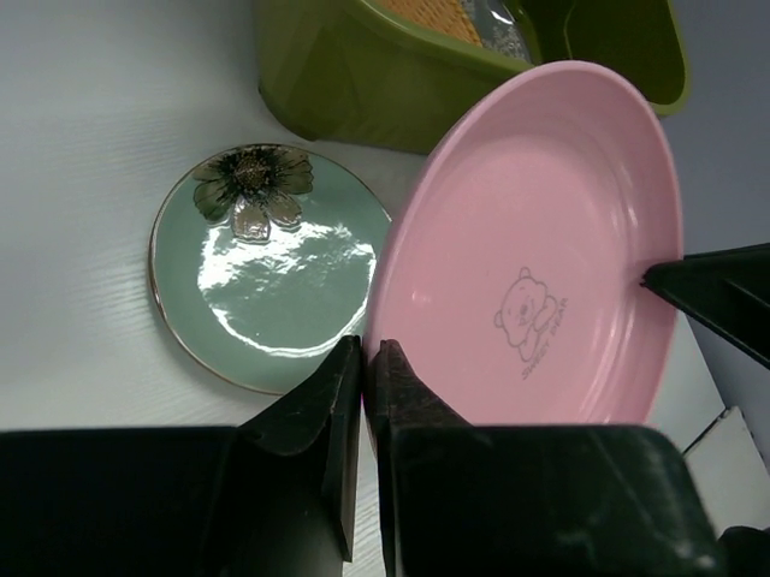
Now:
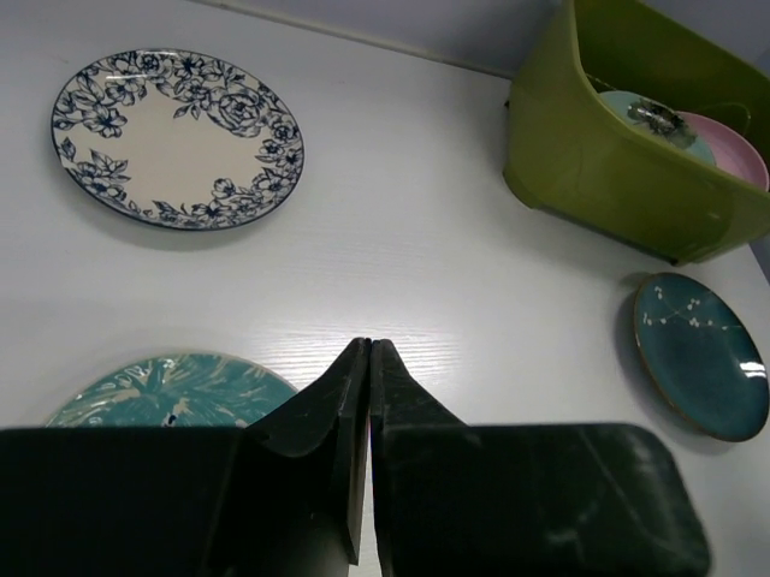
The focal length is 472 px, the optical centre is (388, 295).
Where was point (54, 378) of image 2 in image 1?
out of view
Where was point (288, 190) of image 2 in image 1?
out of view
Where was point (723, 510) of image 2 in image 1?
hidden
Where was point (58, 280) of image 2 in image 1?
out of view
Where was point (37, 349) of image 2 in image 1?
out of view
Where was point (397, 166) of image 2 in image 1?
[58, 126]
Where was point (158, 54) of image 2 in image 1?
out of view
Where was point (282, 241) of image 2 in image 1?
out of view
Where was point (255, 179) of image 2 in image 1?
out of view
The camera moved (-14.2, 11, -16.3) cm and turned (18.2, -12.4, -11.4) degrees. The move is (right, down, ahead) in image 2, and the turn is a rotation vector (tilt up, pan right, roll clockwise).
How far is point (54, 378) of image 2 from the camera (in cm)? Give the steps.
In image 1: out of view, so can't triangulate
Estimated depth ≈ 33.0 cm
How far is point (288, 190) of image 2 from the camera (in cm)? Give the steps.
In image 1: out of view, so can't triangulate
Estimated depth ≈ 44.5 cm
